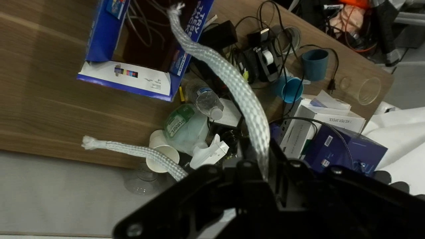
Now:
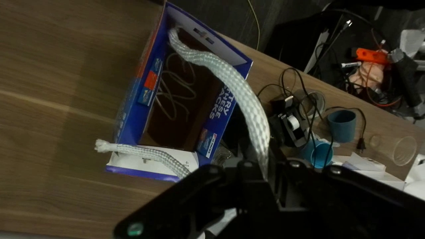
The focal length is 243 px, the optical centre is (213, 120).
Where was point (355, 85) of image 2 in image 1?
[335, 29]
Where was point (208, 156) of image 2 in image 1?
[178, 74]
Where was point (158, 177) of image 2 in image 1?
[130, 90]
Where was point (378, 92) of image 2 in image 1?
[356, 37]
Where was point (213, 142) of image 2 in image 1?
[184, 60]
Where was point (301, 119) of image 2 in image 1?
[276, 55]
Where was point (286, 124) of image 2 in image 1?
[260, 58]
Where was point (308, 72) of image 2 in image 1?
[290, 11]
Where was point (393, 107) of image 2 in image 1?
[368, 54]
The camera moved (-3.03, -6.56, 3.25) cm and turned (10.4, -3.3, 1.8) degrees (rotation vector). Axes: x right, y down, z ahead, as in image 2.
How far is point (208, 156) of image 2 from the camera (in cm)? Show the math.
Match in image 1: (178, 74)
Lens distortion: small
With the camera's turn undone = (178, 74) rotated by (-10.4, 3.3, -1.8) degrees = (192, 120)
Shift in y = 120 - 156 = -36 px
Pixels from centre = 120 - 120 = 0 px
Depth = (focal length · move down - pixels from centre · move ahead) / shift = (243 · (-6.56) - 0 · 3.25) / (-36) = (-1594.08 - 0) / (-36) = -1594.08 / (-36) = 44.3 cm
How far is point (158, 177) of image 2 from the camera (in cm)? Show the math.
Match in image 1: (130, 90)
Lens distortion: small
With the camera's turn undone = (130, 90) rotated by (-10.4, 3.3, -1.8) degrees = (146, 137)
Shift in y = 137 - 177 = -40 px
Pixels from centre = 137 - 120 = 17 px
Depth = (focal length · move down - pixels from centre · move ahead) / shift = (243 · (-6.56) - 17 · 3.25) / (-40) = (-1594.08 - 55.25) / (-40) = -1649.33 / (-40) = 41.2 cm
